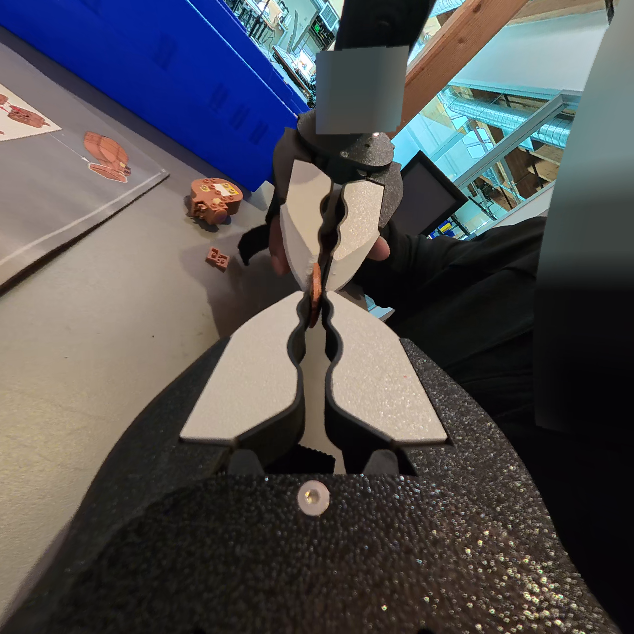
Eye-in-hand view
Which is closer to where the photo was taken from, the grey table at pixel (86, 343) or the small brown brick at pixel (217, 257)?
grey table
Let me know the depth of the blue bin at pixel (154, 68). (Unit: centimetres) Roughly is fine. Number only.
23
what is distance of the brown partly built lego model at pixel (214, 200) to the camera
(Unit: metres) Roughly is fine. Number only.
0.23
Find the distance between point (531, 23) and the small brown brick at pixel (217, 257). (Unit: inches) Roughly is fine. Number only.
208
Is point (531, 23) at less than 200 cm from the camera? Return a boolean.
False
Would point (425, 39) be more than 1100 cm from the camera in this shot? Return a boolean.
False
